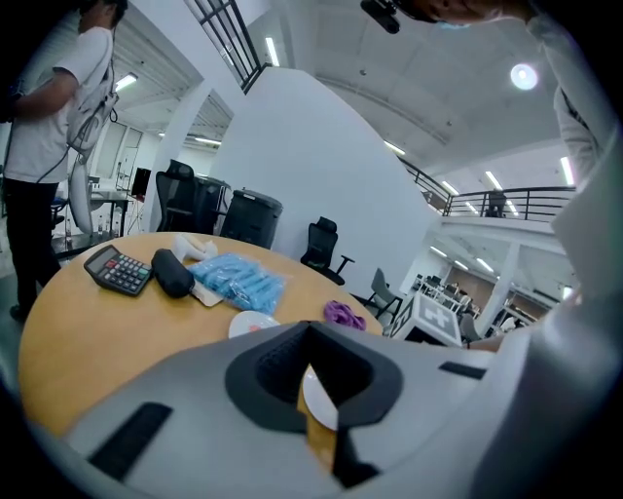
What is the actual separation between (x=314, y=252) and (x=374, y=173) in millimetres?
1561

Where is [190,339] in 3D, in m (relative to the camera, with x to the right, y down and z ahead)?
(-0.206, 0.156, 0.187)

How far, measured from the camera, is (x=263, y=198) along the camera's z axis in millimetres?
1470

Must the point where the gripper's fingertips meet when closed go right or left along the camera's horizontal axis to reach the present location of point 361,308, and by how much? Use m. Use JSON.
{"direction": "right", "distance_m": 0.215}

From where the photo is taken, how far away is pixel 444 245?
176.67 inches

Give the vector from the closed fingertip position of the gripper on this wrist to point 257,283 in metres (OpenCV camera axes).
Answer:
(-0.154, 0.040, 0.279)

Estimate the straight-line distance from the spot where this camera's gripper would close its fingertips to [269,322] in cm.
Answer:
24.4

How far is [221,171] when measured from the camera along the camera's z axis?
2.002 m

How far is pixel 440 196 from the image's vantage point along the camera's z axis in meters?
3.219

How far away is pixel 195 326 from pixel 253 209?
1446 millimetres

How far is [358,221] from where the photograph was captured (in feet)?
7.229

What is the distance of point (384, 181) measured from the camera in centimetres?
208.8

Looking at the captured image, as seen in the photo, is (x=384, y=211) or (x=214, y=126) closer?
(x=384, y=211)

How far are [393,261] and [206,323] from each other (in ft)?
8.881

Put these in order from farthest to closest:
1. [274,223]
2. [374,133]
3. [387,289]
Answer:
[374,133]
[274,223]
[387,289]

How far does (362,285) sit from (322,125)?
2706 mm

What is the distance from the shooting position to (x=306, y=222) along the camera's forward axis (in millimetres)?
2176

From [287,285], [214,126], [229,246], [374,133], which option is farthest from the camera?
[214,126]

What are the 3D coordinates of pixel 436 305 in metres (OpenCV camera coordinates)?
(0.155, 0.069, 0.141)

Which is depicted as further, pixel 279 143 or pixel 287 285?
pixel 279 143

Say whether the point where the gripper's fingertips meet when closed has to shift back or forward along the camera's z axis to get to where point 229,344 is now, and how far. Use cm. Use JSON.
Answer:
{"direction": "back", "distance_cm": 4.5}

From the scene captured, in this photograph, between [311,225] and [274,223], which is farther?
[311,225]

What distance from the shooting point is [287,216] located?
2150 millimetres

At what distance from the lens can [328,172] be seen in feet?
6.685

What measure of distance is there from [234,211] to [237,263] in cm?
132.9

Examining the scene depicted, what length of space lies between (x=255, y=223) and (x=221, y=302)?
1.330 m

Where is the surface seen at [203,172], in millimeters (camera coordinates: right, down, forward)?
(-3037, -2221, 3370)
